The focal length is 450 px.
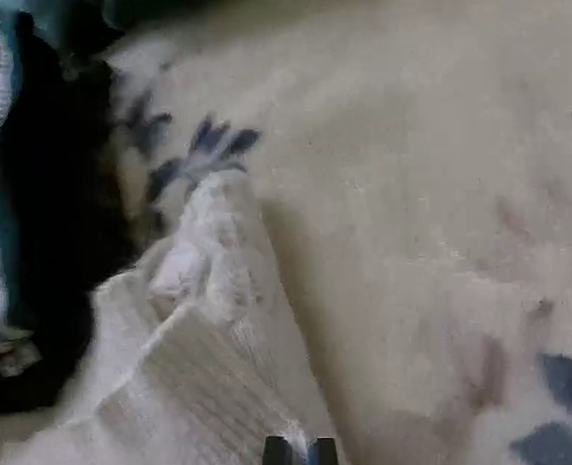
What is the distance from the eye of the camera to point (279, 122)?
0.189 m

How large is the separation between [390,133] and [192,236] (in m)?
0.084

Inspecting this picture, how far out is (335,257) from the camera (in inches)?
6.14

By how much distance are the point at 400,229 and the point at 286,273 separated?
44 mm

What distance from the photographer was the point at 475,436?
114 mm

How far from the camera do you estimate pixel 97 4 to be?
0.825 ft

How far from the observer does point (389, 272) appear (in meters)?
0.145

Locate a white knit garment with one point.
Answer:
(185, 425)

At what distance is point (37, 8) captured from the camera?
0.919ft

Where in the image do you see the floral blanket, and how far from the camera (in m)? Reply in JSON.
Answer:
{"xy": [522, 168], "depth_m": 0.136}

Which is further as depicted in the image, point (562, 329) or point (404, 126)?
point (404, 126)

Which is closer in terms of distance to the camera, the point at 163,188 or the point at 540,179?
the point at 540,179

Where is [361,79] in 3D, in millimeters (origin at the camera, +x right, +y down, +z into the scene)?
(30, -65, 179)

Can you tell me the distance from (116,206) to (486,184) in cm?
16.9

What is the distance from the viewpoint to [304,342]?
0.492ft

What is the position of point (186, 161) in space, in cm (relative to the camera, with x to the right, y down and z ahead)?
(-4.6, -3.5, 20.7)

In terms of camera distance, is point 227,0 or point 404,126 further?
point 227,0

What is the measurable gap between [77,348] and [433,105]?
178 mm

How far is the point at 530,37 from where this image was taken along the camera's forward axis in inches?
5.95
